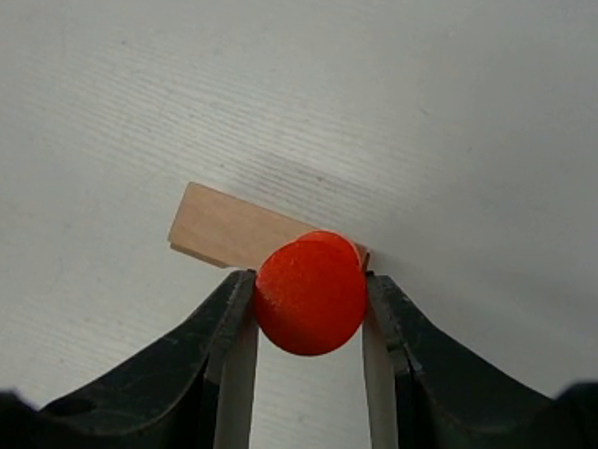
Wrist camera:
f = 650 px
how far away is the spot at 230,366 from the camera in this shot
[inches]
3.8 in
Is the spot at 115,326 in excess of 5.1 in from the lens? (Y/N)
Y
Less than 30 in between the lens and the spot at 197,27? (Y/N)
Y
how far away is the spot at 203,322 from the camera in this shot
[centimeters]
11.0 cm
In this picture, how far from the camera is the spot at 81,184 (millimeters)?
321 mm
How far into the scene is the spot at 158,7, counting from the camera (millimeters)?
317 mm
